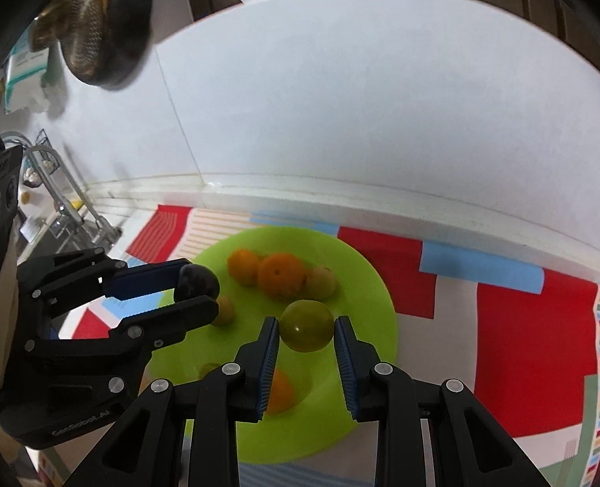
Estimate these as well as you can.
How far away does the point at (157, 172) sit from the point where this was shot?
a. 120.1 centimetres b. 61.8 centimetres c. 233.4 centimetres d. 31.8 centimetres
d
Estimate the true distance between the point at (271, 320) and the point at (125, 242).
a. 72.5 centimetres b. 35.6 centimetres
b
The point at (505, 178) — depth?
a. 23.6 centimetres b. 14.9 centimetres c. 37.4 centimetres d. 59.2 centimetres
b
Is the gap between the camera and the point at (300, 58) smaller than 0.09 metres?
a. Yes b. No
b
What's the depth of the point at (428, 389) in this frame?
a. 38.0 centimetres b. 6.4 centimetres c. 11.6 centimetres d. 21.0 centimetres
b
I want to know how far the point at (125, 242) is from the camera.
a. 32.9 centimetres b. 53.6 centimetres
a
